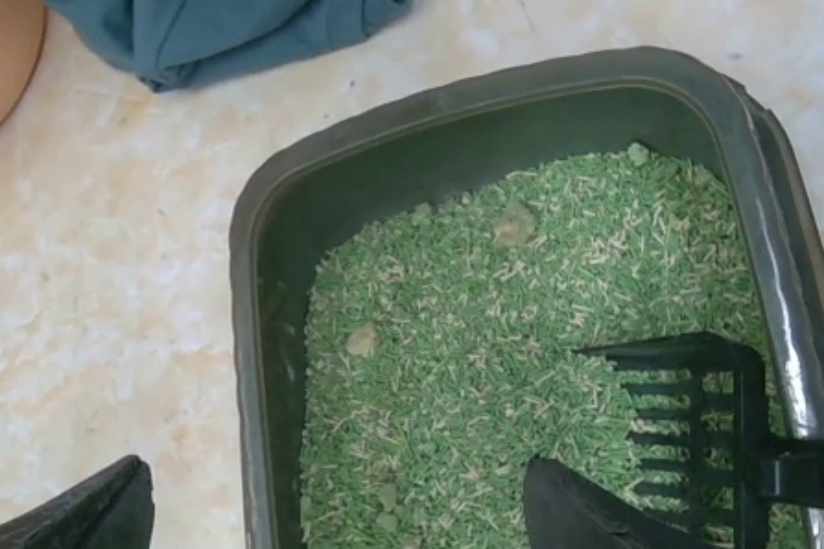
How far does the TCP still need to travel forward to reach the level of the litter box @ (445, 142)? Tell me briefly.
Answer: Around 20.5 centimeters to go.
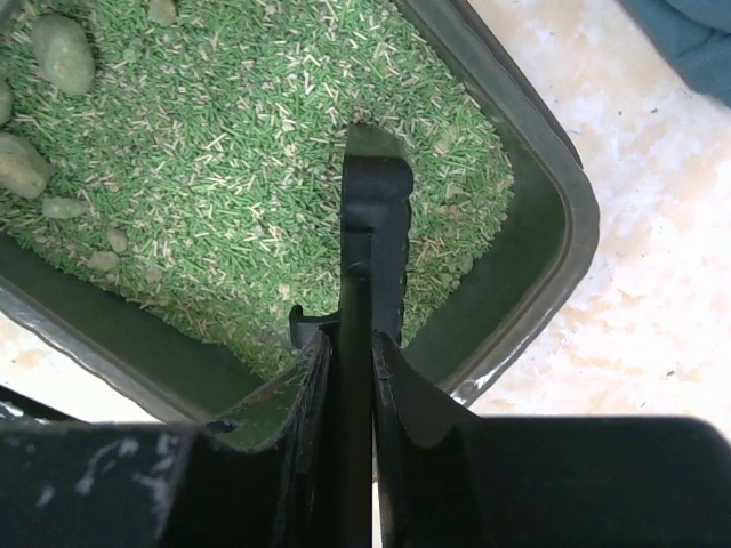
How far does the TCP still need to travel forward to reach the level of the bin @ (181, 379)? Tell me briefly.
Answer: Around 3.7 centimeters to go.
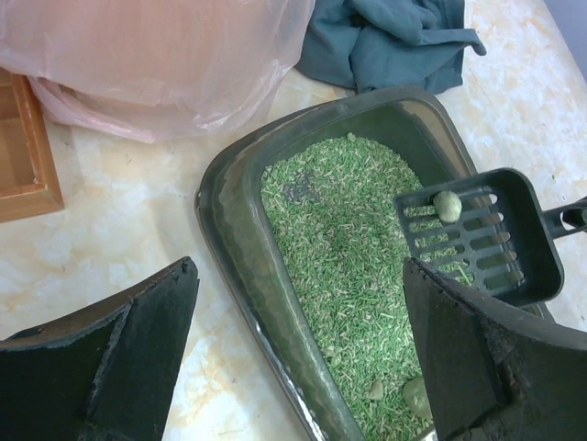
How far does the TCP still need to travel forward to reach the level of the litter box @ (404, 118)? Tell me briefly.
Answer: Around 22.3 centimeters to go.
